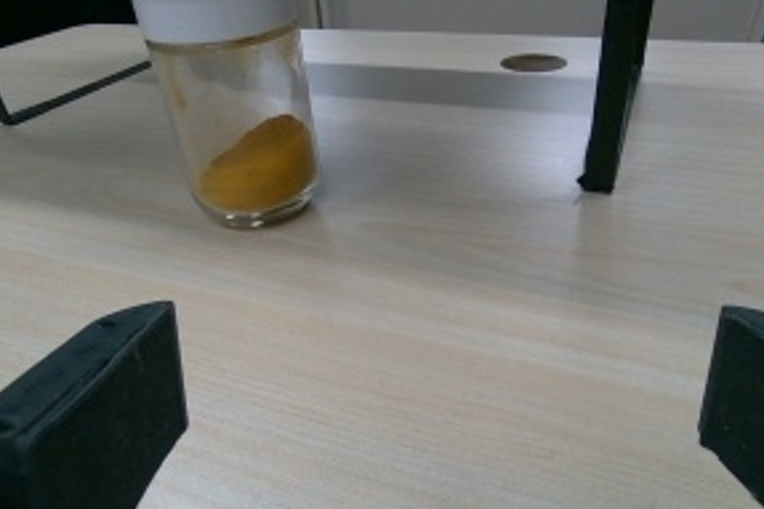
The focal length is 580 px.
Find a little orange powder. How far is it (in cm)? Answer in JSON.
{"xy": [262, 169], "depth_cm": 26.9}
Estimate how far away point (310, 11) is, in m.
1.764
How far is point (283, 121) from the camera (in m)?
0.265
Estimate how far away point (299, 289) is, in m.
0.237
